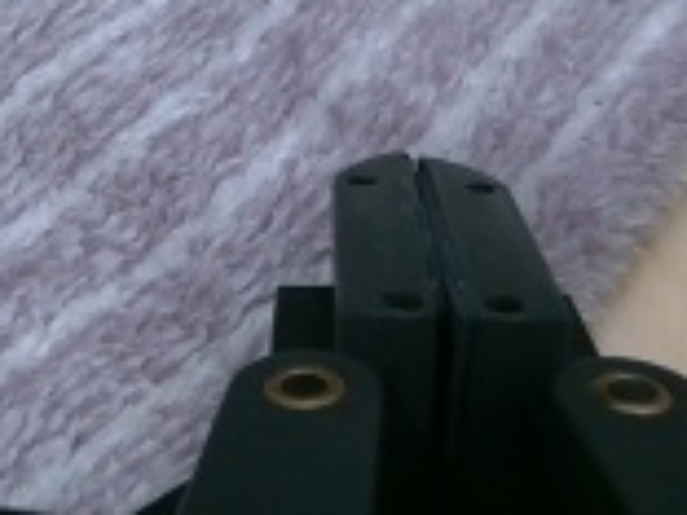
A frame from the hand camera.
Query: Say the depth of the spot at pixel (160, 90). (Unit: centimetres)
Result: Maybe 11.0 centimetres.
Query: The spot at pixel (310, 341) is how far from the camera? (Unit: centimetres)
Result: Close to 8.0 centimetres.
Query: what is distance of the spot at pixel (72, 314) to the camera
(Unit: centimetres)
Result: Approximately 9.6 centimetres.
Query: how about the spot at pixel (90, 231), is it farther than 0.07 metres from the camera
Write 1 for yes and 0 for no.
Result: 1
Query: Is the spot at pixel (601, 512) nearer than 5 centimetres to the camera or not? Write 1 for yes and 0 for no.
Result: 0
